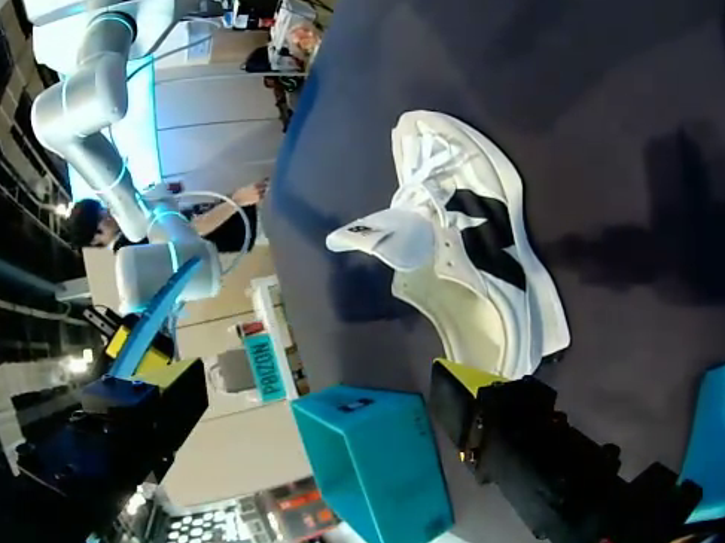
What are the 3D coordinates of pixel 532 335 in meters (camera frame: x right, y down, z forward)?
(0.137, 0.053, 0.223)

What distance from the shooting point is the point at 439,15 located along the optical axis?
258 millimetres

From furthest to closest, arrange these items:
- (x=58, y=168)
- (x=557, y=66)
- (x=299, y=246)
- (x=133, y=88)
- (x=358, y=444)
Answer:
1. (x=58, y=168)
2. (x=133, y=88)
3. (x=299, y=246)
4. (x=358, y=444)
5. (x=557, y=66)

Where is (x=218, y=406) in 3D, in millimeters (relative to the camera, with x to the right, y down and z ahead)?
(-1071, 1076, 2089)

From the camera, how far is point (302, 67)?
2.12 meters

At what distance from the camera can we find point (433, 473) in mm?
442

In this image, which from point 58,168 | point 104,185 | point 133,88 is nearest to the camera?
point 104,185

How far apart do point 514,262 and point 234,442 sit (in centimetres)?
259.3

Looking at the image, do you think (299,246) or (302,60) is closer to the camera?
(299,246)

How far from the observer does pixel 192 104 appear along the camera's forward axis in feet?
7.13

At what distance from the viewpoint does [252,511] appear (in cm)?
302.8

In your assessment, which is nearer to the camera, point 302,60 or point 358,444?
point 358,444

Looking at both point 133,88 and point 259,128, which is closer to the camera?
point 133,88

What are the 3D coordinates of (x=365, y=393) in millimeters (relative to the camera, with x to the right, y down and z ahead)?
(11, 243, 595)

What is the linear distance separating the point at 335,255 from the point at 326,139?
0.762 ft

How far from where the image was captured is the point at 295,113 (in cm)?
65.1

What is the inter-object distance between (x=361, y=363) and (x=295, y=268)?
1.226 ft

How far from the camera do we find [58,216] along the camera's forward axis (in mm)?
3911

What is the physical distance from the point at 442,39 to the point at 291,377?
179.3 cm

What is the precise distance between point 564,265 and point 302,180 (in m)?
0.60

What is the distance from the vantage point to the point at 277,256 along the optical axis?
3.434 feet

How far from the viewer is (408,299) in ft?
0.89

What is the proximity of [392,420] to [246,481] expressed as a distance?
97.60 inches
